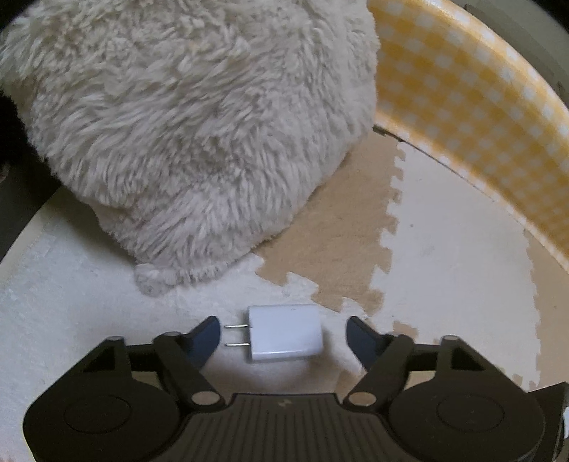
How far is the spot at (x=112, y=276) from where the picture was taken? Write numbers in words.
eighteen centimetres
I want to know how far the spot at (x=421, y=201) is from the camera. Write numbers in words.
twenty-nine centimetres
Range to the spot at (x=189, y=290)? Write numbers in words.
nineteen centimetres
Camera distance of the spot at (x=353, y=283)? Write numbers in words.
twenty-two centimetres
